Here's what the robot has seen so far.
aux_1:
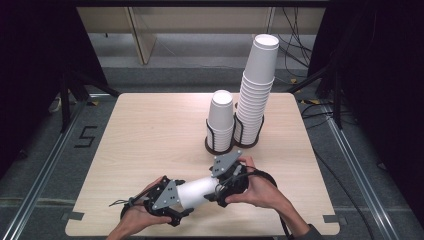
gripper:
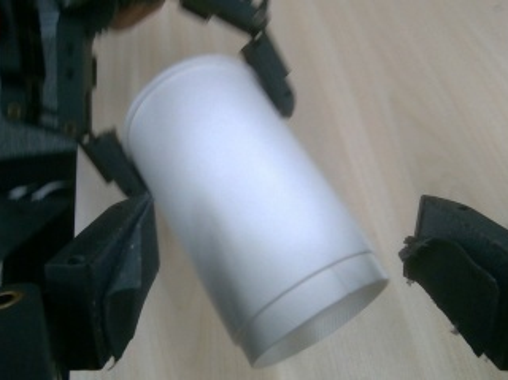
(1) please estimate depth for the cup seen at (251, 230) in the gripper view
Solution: 116 mm.
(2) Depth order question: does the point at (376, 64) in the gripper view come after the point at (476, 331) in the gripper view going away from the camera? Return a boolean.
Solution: True
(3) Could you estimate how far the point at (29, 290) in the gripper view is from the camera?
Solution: 62 mm.
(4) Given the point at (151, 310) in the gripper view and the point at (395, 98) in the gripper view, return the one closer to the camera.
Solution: The point at (151, 310) in the gripper view.
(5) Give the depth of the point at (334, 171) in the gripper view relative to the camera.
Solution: 246 mm.
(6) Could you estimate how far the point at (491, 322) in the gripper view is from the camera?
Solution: 68 mm.
